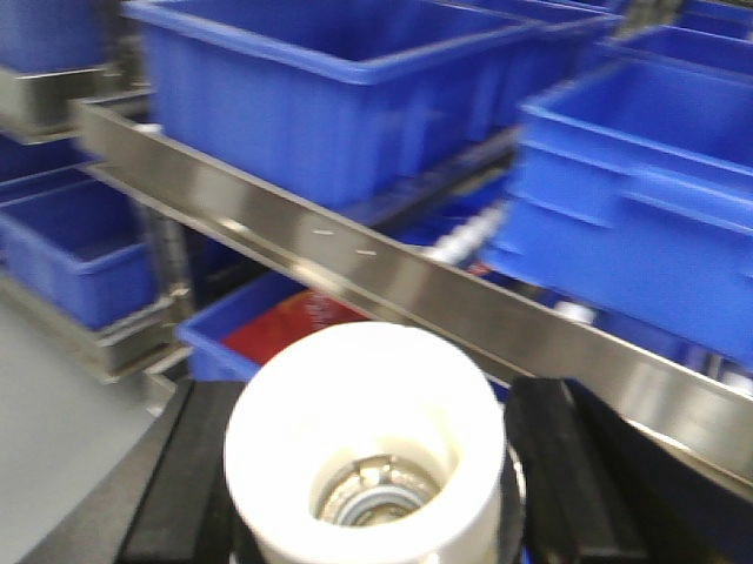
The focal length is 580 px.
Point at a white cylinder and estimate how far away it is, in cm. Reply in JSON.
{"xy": [366, 411], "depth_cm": 11.5}
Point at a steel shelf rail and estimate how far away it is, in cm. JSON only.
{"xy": [412, 288], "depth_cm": 60.0}
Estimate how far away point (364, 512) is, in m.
0.106
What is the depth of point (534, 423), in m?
0.100
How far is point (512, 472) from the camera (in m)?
0.104
